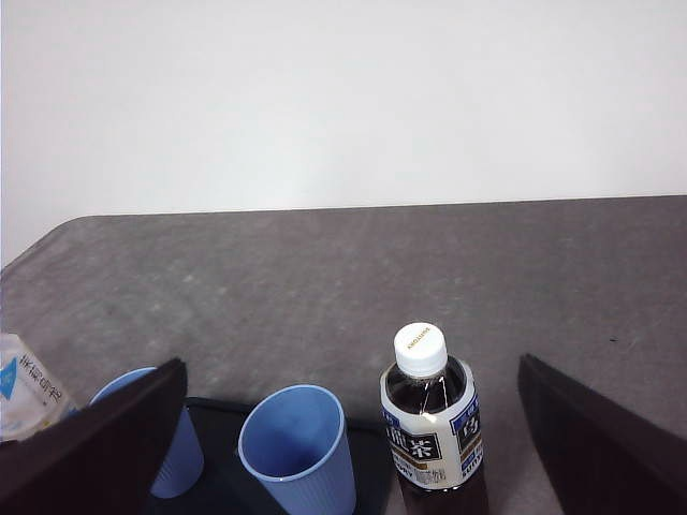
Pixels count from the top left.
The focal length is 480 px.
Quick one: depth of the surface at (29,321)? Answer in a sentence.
The depth is 73.7 cm.
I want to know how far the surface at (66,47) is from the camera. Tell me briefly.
Estimated at 78.8 cm.
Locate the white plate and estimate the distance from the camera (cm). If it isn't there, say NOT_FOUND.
NOT_FOUND
